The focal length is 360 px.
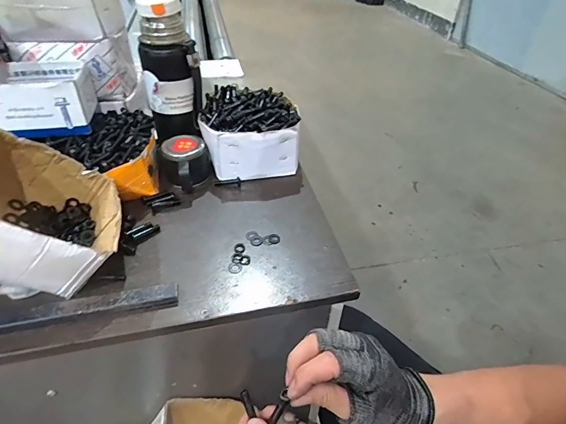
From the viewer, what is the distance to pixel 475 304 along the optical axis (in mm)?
1216

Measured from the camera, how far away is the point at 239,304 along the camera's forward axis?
0.386 meters

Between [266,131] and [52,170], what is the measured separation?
0.266 m

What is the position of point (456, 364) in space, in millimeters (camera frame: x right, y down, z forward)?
(499, 440, 1040)

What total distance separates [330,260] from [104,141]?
333 mm

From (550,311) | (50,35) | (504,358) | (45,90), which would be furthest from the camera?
(550,311)

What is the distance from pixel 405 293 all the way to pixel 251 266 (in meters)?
0.944

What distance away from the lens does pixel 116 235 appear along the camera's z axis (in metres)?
0.377

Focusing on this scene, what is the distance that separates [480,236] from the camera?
1.441m

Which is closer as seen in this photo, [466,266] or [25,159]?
[25,159]

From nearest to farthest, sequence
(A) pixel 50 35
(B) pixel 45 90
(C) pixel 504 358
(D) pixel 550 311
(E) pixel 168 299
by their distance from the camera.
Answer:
(E) pixel 168 299 → (B) pixel 45 90 → (A) pixel 50 35 → (C) pixel 504 358 → (D) pixel 550 311

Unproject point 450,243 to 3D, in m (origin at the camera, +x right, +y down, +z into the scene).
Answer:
(0.655, 0.125, 1.414)

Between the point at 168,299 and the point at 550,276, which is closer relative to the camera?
the point at 168,299

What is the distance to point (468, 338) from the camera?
3.669ft

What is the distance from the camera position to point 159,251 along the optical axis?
436mm

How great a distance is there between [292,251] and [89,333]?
0.232m

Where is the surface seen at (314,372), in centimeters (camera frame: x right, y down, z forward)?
(2.6, 13.2, 29.6)

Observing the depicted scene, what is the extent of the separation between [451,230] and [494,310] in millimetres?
351

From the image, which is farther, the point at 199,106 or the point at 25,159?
the point at 199,106

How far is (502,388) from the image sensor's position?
0.370 metres

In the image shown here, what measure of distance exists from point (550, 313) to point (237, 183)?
1.298 m

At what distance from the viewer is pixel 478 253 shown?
4.563 feet

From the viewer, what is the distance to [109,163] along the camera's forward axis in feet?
1.488
